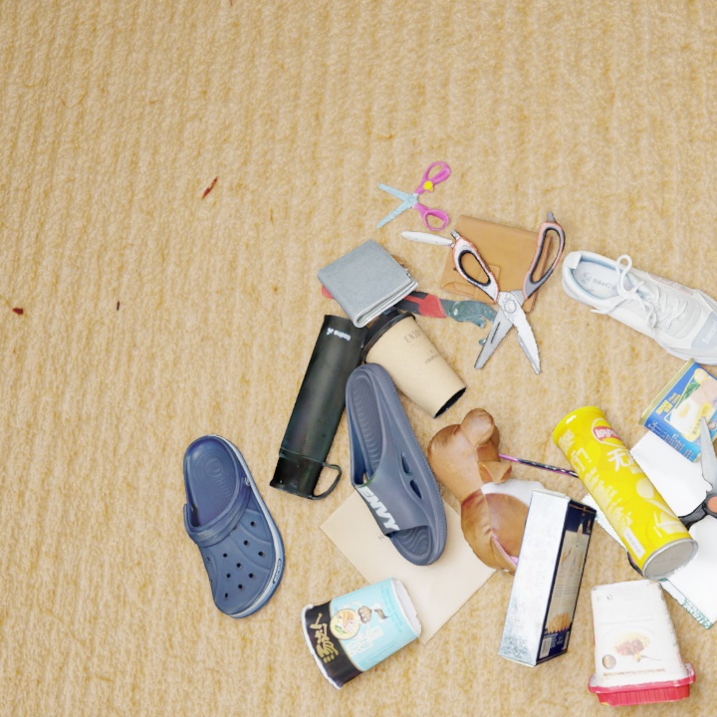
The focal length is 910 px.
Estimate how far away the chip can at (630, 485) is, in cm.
106.4
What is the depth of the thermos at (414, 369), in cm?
120.0
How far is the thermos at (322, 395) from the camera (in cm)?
123.0
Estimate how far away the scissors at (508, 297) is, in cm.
118.9
